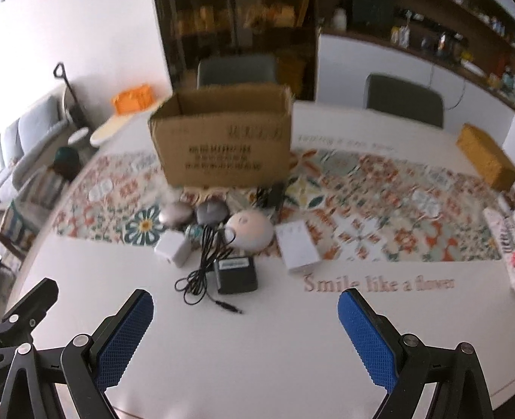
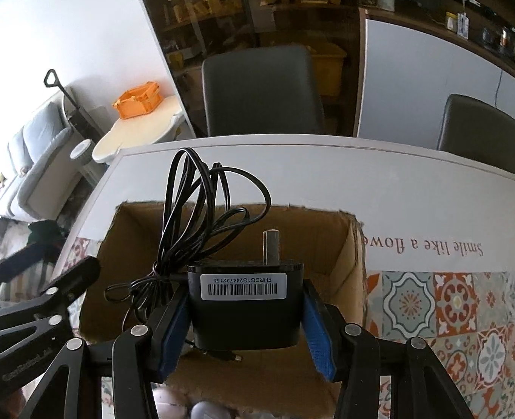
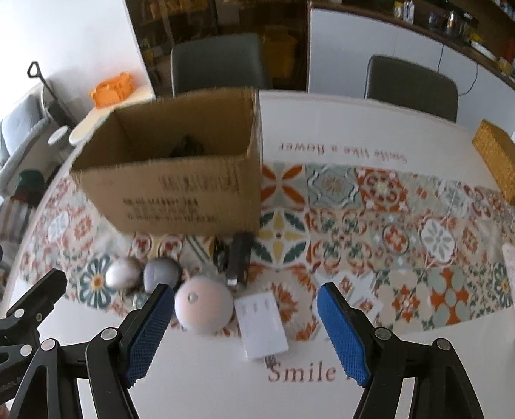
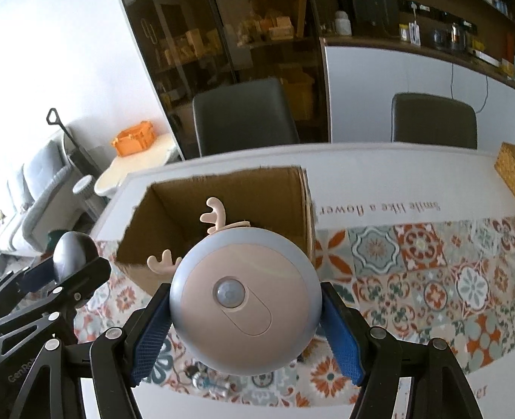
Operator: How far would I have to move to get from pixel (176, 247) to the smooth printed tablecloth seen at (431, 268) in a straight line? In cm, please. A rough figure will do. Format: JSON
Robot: {"answer_cm": 45}
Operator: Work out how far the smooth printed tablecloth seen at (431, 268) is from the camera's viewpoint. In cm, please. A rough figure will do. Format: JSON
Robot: {"answer_cm": 30}
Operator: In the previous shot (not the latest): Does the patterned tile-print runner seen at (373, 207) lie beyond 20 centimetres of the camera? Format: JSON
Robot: {"answer": true}
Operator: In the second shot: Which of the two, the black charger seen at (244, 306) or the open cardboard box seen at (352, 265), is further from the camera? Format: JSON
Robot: {"answer": "open cardboard box"}
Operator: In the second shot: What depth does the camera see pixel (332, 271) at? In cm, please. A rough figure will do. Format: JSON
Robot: {"answer_cm": 26}
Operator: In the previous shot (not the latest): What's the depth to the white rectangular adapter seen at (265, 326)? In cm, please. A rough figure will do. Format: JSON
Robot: {"answer_cm": 24}
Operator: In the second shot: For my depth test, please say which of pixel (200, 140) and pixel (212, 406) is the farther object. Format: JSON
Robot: {"answer": "pixel (200, 140)"}
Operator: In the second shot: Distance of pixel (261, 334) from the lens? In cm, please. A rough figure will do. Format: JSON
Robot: {"answer_cm": 9}
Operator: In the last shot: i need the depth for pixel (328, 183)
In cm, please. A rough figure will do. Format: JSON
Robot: {"answer_cm": 49}
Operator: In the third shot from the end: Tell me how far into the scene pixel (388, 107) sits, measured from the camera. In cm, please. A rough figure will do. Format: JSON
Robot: {"answer_cm": 77}
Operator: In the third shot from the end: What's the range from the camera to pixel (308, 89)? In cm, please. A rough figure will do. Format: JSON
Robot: {"answer_cm": 68}
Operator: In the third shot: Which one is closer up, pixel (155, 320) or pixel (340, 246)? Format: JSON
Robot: {"answer": "pixel (155, 320)"}
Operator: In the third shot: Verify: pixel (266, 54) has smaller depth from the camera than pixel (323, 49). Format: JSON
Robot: {"answer": false}
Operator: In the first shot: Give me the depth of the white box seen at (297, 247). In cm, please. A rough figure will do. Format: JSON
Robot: {"answer_cm": 32}
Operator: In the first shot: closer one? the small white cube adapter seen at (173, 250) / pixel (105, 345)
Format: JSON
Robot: {"answer": "pixel (105, 345)"}
